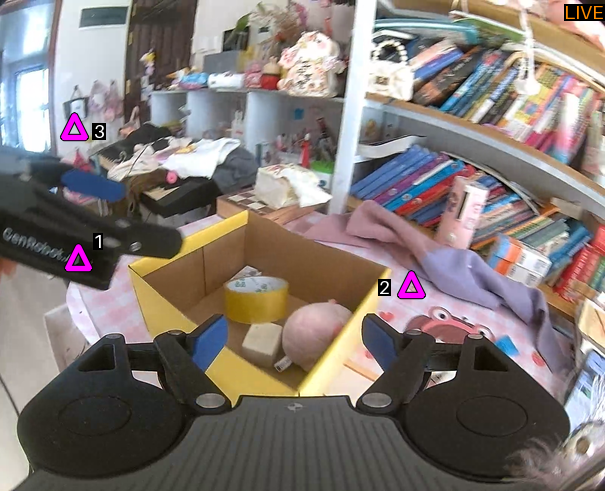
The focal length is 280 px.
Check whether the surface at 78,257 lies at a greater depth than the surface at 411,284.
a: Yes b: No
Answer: b
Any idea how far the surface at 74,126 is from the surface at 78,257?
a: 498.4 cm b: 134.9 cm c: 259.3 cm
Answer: c
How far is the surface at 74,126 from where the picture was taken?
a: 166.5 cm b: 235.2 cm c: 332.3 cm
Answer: a
